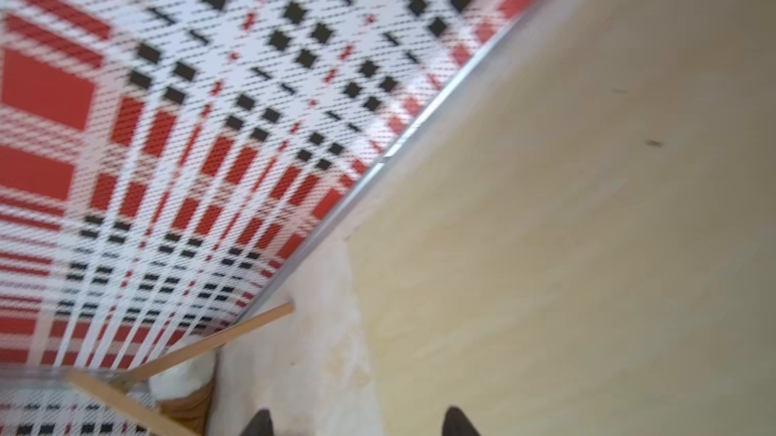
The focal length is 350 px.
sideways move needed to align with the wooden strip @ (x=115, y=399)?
Best guess: 22.2 centimeters left.
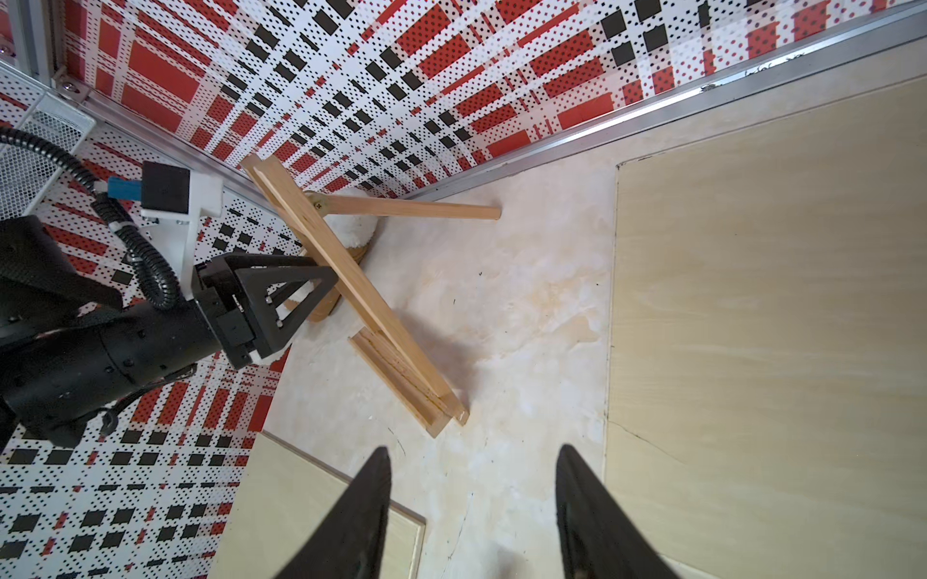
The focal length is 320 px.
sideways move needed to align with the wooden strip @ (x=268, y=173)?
Best guess: 13.2 centimeters left.
